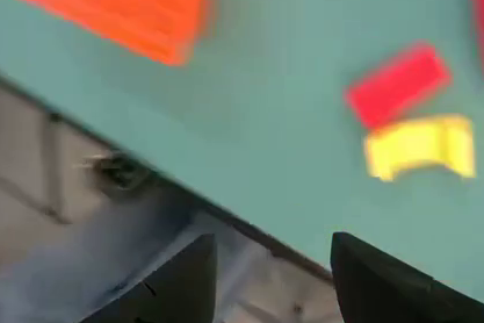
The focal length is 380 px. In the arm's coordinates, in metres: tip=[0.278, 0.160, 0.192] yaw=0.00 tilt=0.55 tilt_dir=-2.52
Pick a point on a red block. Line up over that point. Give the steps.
Red block: pixel (413, 76)
Where the gripper would land: (399, 53)
Gap right in the image ≈ 0.013 m
Gap up in the image ≈ -0.010 m
Image right, in the arm's axes = (cos(yaw), sin(yaw)) = (cos(0.00), sin(0.00)) = (1.000, 0.000)
Image up, in the arm's axes = (-sin(yaw), cos(yaw)) = (0.000, 1.000)
Move = gap right · image right + gap up · image up = 0.013 · (1.000, 0.000) + (-0.010) · (0.000, 1.000) = (0.013, -0.010) m
Target = tip + move = (0.278, 0.160) + (0.013, -0.010) = (0.291, 0.150) m
Distance to move = √(0.013² + (-0.010)²) = 0.016 m
Lined up to begin with (within 0.02 m)? 0.016 < 0.02, so yes
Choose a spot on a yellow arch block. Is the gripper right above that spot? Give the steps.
Yellow arch block: pixel (420, 143)
Where the gripper would land: (399, 53)
Gap right in the image ≈ 0.030 m
Gap up in the image ≈ -0.054 m
Image right, in the arm's axes = (cos(yaw), sin(yaw)) = (cos(0.00), sin(0.00)) = (1.000, 0.000)
Image up, in the arm's axes = (-sin(yaw), cos(yaw)) = (0.000, 1.000)
Move = gap right · image right + gap up · image up = 0.030 · (1.000, 0.000) + (-0.054) · (0.000, 1.000) = (0.030, -0.054) m
Target = tip + move = (0.278, 0.160) + (0.030, -0.054) = (0.308, 0.106) m
Distance to move = √(0.030² + (-0.054)²) = 0.062 m
Lined up (within 0.02 m)? 0.062 ≥ 0.02, so no
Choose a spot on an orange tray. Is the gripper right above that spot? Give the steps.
Orange tray: pixel (145, 15)
Where the gripper would land: (399, 53)
Gap right in the image ≈ -0.190 m
Gap up in the image ≈ 0.007 m
Image right, in the arm's axes = (cos(yaw), sin(yaw)) = (cos(0.00), sin(0.00)) = (1.000, 0.000)
Image up, in the arm's axes = (-sin(yaw), cos(yaw)) = (0.000, 1.000)
Move = gap right · image right + gap up · image up = -0.190 · (1.000, 0.000) + 0.007 · (0.000, 1.000) = (-0.190, 0.007) m
Target = tip + move = (0.278, 0.160) + (-0.190, 0.007) = (0.088, 0.167) m
Distance to move = √((-0.190)² + 0.007²) = 0.190 m
Lined up (within 0.02 m)? 0.190 ≥ 0.02, so no
